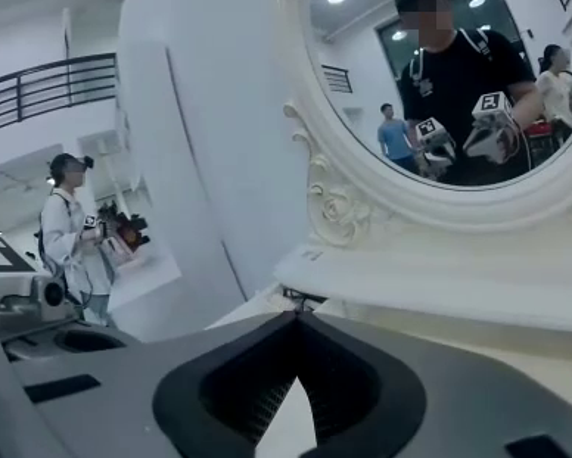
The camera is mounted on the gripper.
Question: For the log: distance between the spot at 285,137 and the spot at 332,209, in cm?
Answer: Approx. 22.8 cm

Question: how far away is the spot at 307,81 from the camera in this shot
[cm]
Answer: Approx. 35.8 cm

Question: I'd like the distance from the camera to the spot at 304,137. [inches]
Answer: Approx. 16.1 in

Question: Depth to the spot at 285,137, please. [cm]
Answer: Approx. 51.1 cm

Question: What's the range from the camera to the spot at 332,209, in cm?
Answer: Approx. 41.6 cm

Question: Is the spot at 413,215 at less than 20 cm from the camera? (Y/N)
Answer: N

